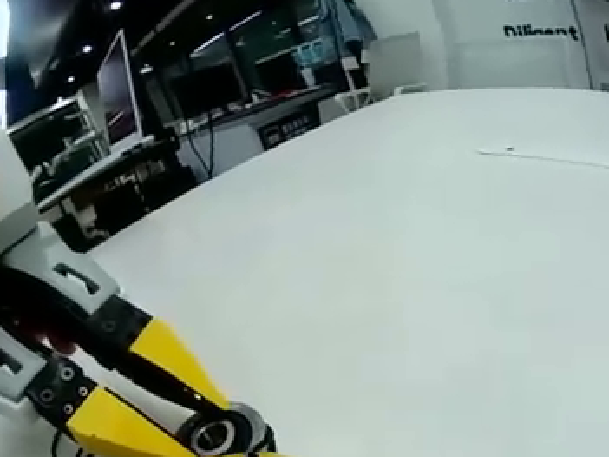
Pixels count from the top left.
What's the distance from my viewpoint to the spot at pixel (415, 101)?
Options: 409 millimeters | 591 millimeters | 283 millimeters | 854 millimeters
854 millimeters
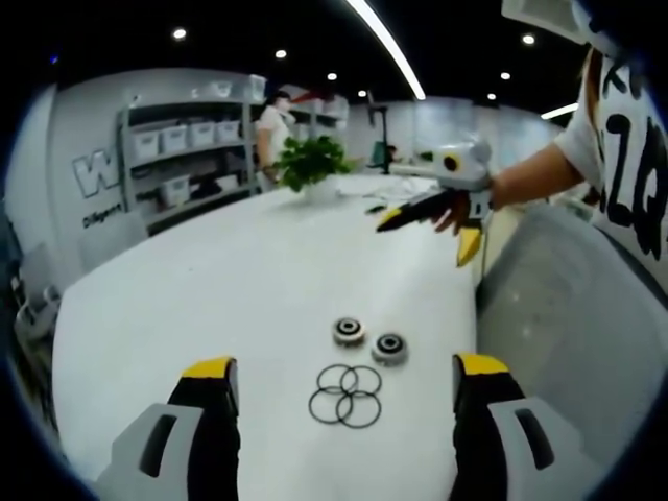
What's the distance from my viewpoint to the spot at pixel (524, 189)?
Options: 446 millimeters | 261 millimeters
261 millimeters
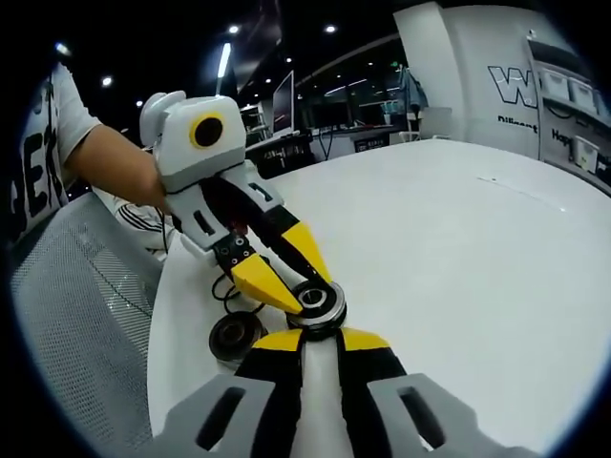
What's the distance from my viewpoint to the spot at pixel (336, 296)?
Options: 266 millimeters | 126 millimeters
126 millimeters
